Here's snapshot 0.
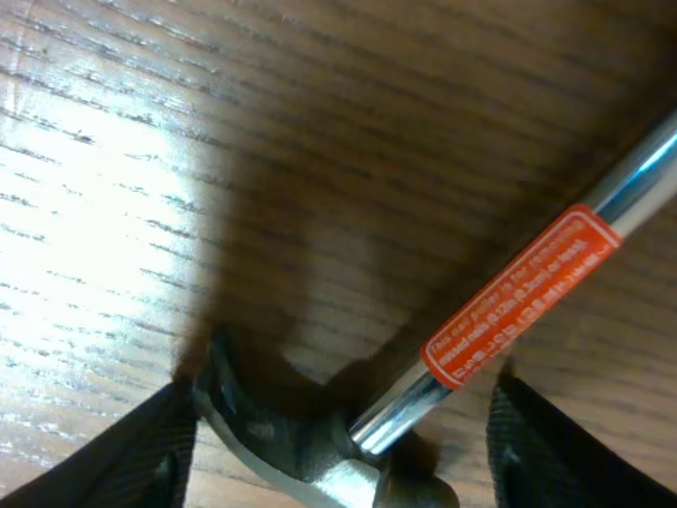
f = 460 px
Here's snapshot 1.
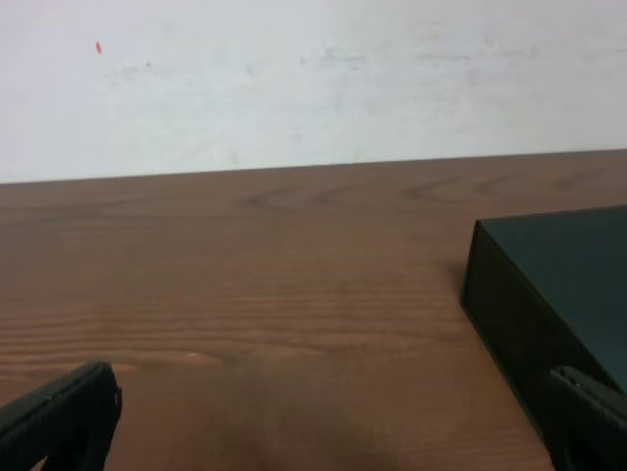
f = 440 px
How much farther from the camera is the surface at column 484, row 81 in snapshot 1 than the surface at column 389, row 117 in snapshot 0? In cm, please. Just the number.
48.2
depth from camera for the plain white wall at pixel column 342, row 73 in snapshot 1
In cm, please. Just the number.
53.8
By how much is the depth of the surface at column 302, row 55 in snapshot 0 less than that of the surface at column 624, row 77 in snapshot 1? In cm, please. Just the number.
49.7
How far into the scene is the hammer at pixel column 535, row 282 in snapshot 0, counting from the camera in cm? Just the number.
7.2
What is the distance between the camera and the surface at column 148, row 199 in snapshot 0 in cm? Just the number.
7.6
